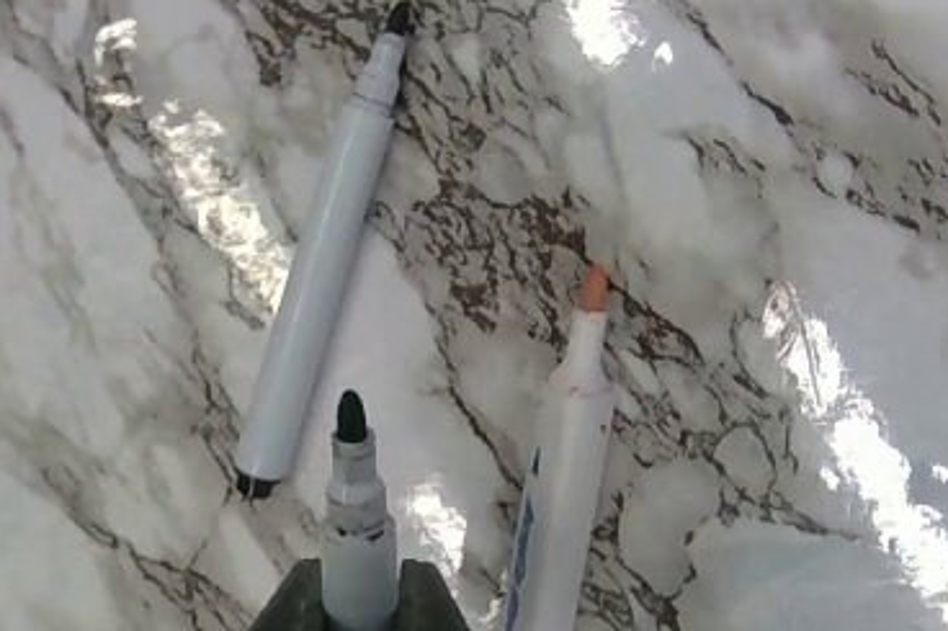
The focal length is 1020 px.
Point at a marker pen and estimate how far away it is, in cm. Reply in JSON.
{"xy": [328, 251], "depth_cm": 17.4}
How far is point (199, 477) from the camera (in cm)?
19.6
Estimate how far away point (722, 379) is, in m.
0.17
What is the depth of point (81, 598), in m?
0.21
